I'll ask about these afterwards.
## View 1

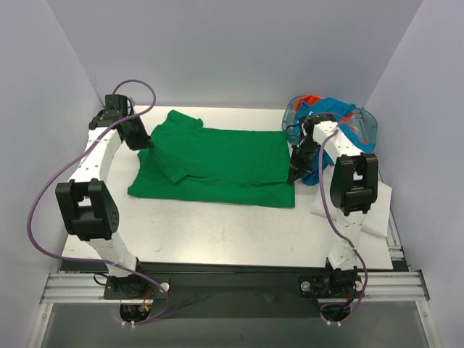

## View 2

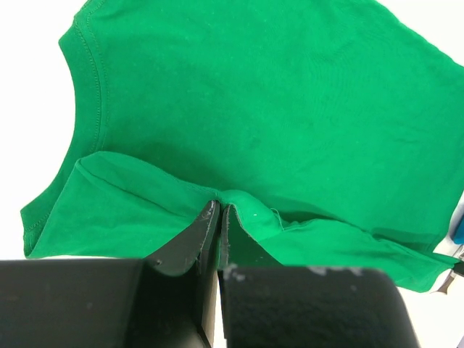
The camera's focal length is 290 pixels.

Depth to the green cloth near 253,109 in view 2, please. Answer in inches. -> about 11.8 inches
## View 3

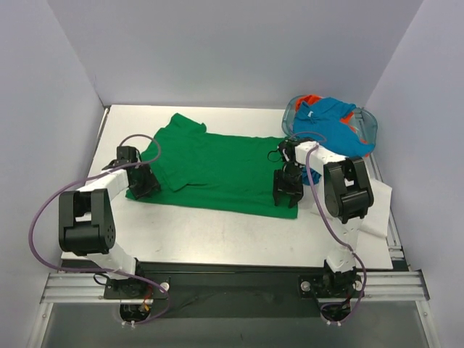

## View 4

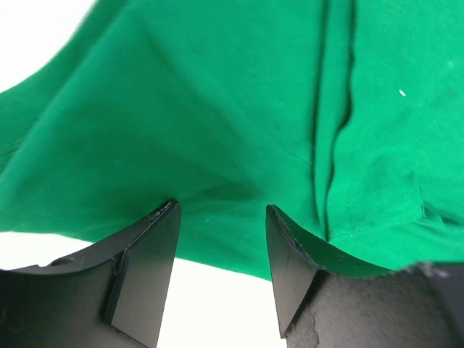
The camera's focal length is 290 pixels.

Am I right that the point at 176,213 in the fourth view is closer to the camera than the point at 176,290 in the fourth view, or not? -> yes
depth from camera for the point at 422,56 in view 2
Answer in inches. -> about 14.3 inches
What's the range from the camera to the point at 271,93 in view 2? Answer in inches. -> about 11.9 inches
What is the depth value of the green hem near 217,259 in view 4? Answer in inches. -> about 7.0 inches
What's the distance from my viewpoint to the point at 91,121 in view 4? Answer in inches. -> about 4.7 inches
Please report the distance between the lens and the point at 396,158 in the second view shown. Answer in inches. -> about 16.0 inches
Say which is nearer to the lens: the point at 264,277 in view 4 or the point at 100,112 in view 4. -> the point at 100,112 in view 4
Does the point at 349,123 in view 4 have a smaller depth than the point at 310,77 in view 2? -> yes
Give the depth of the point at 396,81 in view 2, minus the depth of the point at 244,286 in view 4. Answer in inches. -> 6.3 inches
